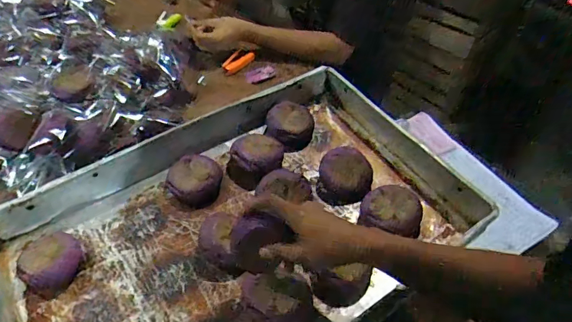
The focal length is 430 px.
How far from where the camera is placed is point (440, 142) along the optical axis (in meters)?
0.866

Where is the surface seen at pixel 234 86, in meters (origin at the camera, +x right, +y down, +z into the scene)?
(-0.124, -0.182, 1.043)

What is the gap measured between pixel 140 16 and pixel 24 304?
958 mm

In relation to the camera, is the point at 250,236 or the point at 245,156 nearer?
the point at 250,236

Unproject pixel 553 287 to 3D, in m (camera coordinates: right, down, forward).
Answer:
(0.264, 0.125, 0.422)

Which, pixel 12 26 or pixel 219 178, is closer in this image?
pixel 219 178

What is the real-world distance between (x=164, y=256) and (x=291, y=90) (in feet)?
1.211

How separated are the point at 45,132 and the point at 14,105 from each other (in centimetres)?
10.8

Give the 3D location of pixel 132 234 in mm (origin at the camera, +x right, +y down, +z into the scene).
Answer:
(-229, 110, 638)

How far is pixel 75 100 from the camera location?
0.799 metres

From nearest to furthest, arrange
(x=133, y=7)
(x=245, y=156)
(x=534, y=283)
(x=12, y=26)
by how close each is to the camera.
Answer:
(x=534, y=283), (x=245, y=156), (x=12, y=26), (x=133, y=7)

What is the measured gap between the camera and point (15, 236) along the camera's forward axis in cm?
63.2

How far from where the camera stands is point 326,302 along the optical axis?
0.558 m

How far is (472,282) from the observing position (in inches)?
17.65

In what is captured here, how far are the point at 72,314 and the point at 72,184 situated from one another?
0.631 ft

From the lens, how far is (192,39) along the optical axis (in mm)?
1068

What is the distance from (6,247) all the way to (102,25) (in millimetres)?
647

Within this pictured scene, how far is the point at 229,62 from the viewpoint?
1048mm

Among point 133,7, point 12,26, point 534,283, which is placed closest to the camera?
point 534,283

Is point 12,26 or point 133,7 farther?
point 133,7

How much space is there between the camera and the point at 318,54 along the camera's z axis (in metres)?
1.133

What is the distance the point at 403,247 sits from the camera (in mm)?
461

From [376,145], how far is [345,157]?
0.090m
